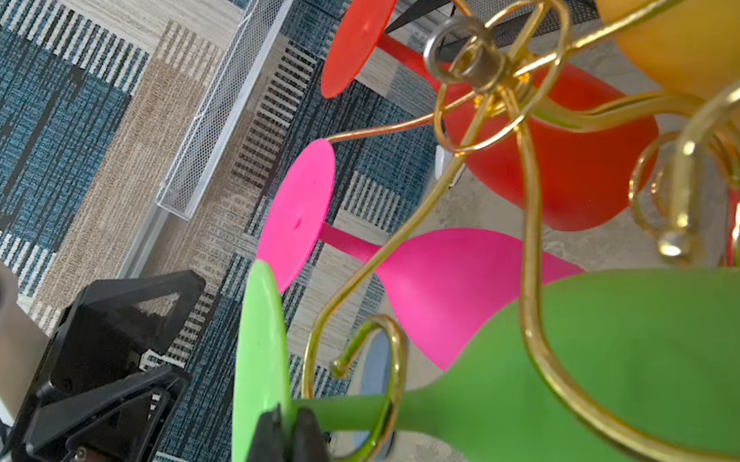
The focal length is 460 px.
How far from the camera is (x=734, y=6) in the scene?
0.640 ft

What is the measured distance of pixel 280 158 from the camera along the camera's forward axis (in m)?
0.779

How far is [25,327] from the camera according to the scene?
9.54 inches

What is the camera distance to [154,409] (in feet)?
0.774

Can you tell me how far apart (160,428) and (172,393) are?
21 mm

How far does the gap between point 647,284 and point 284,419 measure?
0.122 metres

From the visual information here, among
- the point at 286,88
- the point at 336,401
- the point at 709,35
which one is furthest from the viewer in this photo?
the point at 286,88

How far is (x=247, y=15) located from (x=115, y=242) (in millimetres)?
408

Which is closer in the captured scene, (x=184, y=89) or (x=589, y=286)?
(x=589, y=286)

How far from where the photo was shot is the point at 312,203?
20.6 cm

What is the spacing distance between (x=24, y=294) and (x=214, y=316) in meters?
0.288

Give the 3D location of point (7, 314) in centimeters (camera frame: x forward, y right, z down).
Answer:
(21.9, -19.2, 4.3)

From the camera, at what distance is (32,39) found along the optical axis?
1.915 ft

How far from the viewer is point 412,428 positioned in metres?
0.144

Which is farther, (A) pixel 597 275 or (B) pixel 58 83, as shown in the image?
(B) pixel 58 83

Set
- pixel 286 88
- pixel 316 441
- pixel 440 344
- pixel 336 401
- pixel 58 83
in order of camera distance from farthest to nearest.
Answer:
pixel 286 88
pixel 58 83
pixel 440 344
pixel 336 401
pixel 316 441

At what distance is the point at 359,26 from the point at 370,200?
24.49 inches

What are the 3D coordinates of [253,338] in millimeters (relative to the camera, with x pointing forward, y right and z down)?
(120, -31, 26)

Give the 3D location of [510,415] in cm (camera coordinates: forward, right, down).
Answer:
(14.1, 3.6, 4.5)

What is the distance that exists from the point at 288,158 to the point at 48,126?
383 mm

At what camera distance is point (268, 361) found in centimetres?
10.4

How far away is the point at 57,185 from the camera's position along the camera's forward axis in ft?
2.042

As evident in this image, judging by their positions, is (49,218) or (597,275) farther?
(49,218)
